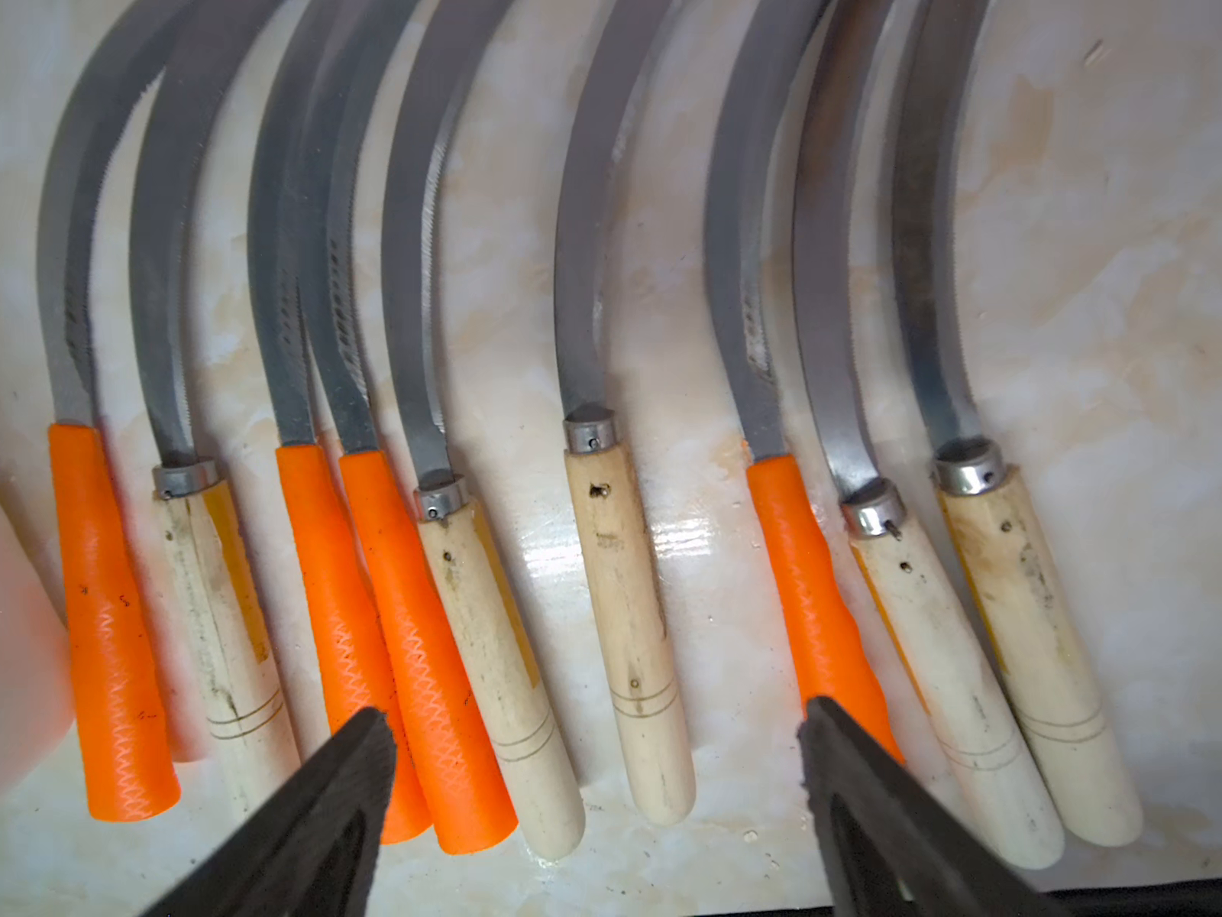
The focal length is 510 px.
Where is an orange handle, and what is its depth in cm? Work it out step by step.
Pixel: (134, 791)
Edge pixels: (84, 427), (136, 820)
Span in pixels = √((136 − 84)² + (820 − 427)²) = 396 px
Real span ≈ 14.2 cm
Depth = focal length × real span ÷ span in pixels = 510 × 14.2 ÷ 396 = 18.3 cm
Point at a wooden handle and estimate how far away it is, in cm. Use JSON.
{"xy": [1050, 679], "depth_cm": 15.8}
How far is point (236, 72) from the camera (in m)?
0.15
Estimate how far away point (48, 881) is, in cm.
24.5
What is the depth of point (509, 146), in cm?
15.1
